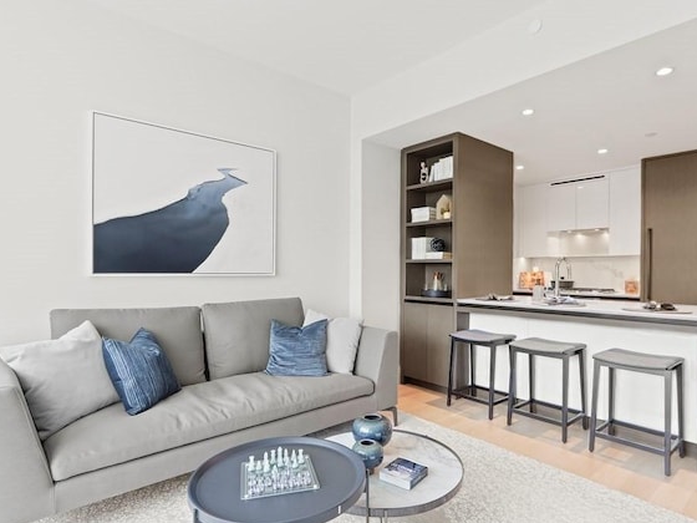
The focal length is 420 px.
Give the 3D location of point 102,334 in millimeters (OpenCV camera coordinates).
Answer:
(-1403, 419, 2475)

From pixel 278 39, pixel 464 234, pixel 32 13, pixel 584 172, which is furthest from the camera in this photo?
pixel 584 172

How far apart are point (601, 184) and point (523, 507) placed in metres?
4.54

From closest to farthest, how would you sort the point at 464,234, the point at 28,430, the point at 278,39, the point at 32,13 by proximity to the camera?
the point at 28,430 < the point at 32,13 < the point at 278,39 < the point at 464,234

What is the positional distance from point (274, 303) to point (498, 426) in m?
1.89

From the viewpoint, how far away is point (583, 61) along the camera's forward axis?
2419 millimetres

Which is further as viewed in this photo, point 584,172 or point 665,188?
point 584,172

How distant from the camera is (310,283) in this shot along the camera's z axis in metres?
3.77

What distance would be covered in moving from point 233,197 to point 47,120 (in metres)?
1.19

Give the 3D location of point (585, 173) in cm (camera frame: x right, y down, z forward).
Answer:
(307, -113, 535)

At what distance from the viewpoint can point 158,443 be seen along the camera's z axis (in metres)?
1.99

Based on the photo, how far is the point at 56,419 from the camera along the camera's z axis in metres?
1.93

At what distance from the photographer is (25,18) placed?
2516 millimetres

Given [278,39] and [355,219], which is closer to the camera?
[278,39]

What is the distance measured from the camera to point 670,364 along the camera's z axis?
2.39 meters

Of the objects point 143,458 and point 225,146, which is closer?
point 143,458

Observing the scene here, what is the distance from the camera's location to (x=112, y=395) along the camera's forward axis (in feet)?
7.11

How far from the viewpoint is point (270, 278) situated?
3.52 meters

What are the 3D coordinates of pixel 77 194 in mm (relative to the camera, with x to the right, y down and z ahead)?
(-1658, -407, 2677)

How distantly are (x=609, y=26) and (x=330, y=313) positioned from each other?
9.46 feet

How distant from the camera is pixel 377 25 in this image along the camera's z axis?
2.90 meters

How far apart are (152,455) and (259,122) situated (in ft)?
8.24

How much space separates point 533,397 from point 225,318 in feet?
8.06
